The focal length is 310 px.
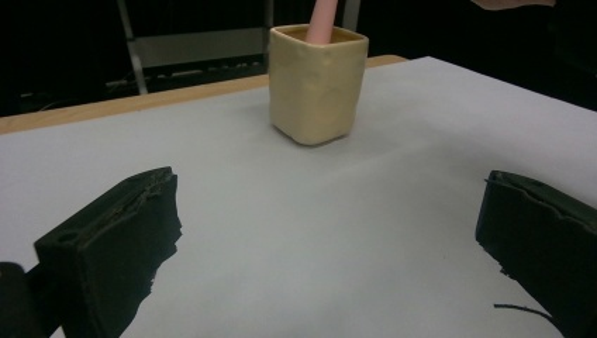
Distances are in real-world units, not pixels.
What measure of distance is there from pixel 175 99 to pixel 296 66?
243 mm

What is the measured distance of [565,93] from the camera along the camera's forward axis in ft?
2.035

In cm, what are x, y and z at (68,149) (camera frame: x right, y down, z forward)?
(-23.7, -2.0, 31.2)

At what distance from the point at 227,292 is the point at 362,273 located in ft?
0.304

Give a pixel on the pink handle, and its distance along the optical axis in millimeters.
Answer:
(321, 21), 301 millimeters

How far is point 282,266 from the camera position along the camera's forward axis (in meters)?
0.215

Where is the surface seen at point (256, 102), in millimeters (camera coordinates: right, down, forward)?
(-59, -95, 431)

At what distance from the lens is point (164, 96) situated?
465 millimetres

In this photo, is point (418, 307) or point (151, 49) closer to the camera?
point (418, 307)

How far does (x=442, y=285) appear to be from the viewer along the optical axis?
0.691 feet

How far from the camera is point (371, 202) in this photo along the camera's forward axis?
0.903 ft

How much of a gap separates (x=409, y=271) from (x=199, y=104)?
333 millimetres

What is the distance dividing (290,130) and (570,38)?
0.238 meters

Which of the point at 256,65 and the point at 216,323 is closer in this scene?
the point at 216,323

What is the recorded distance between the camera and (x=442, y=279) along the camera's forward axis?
0.702 ft

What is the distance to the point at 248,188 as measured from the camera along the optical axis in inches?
11.05

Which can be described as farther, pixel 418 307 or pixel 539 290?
pixel 418 307

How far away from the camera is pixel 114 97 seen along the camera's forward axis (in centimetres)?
175.4
